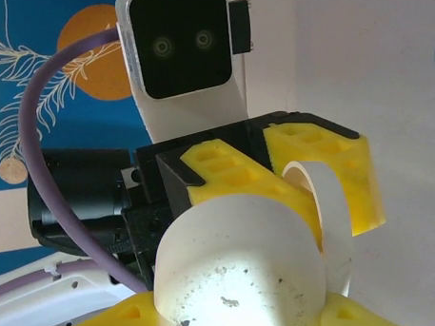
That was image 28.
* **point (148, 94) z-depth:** 16.7cm.
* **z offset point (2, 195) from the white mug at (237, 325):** 61.5cm.
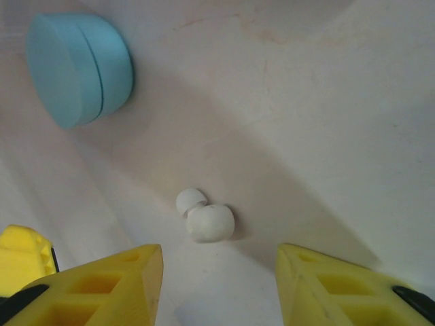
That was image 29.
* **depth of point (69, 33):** 8.9cm.
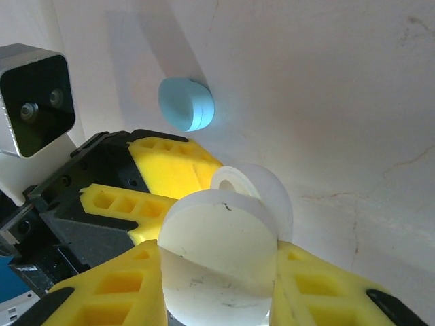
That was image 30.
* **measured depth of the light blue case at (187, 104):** 21.2cm.
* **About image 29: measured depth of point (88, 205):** 25.8cm.
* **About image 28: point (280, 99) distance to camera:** 52.3cm.
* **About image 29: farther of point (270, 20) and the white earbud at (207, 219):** The white earbud at (207, 219).
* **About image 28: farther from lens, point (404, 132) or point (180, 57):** Point (404, 132).
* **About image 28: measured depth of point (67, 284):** 30.5cm.
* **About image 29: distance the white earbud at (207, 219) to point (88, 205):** 20.3cm.
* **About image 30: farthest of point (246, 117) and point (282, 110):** Point (246, 117).
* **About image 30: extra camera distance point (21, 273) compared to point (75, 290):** 7.1cm.
